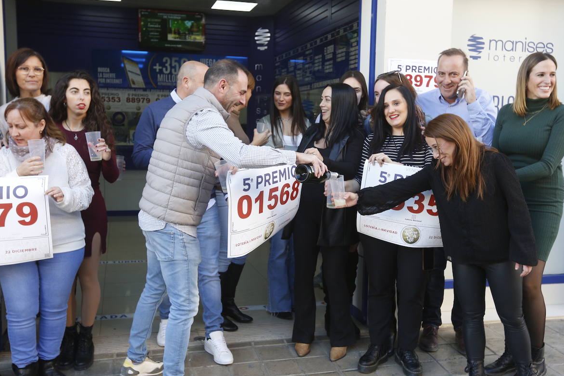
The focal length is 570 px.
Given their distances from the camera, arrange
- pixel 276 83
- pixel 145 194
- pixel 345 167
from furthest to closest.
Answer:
1. pixel 276 83
2. pixel 345 167
3. pixel 145 194

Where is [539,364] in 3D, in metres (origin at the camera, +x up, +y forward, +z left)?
(-1.04, 3.32, -1.52)

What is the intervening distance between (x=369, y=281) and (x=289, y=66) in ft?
15.9

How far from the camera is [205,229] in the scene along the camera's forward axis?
3483mm

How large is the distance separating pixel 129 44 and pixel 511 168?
676 cm

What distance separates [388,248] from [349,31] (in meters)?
2.76

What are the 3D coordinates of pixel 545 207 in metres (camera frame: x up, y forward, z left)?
(-0.12, 3.31, -1.54)

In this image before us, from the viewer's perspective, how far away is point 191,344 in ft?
12.7

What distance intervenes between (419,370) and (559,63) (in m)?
2.87

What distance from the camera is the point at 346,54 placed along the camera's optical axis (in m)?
5.56

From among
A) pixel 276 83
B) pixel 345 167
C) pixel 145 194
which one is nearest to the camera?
pixel 145 194

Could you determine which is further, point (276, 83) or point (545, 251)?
point (276, 83)

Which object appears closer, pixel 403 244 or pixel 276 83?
pixel 403 244

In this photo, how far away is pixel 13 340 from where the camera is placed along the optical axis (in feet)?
10.2

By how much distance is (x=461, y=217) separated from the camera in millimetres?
2986

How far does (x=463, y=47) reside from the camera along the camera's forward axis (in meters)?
4.49

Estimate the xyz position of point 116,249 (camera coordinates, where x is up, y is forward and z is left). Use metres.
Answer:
(-0.74, 6.89, 1.98)

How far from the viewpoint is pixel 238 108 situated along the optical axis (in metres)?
3.21

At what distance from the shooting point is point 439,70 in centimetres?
368

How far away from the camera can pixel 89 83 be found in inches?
135

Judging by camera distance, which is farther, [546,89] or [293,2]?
[293,2]

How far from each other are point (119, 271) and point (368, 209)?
344 centimetres

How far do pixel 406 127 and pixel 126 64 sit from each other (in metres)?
6.09
